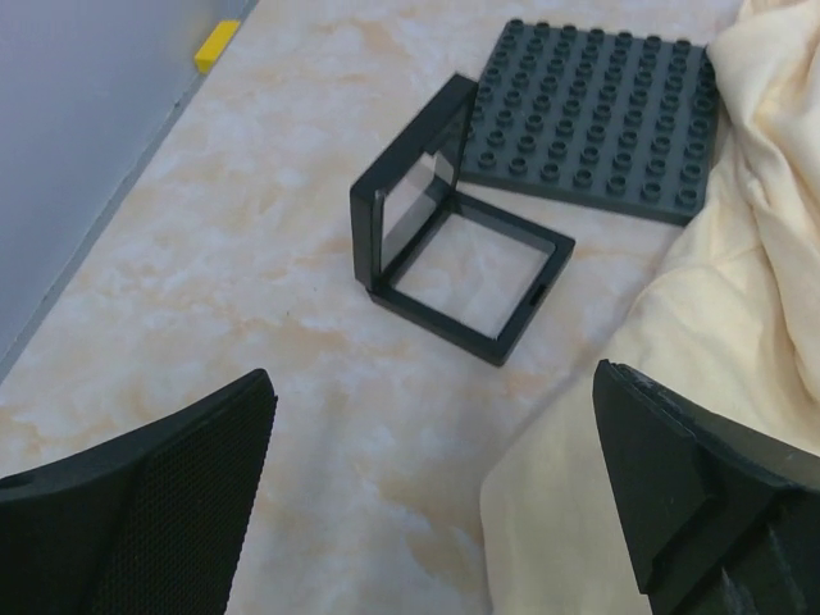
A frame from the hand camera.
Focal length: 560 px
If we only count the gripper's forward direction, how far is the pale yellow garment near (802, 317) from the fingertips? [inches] 2 in
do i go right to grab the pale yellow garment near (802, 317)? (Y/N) Y
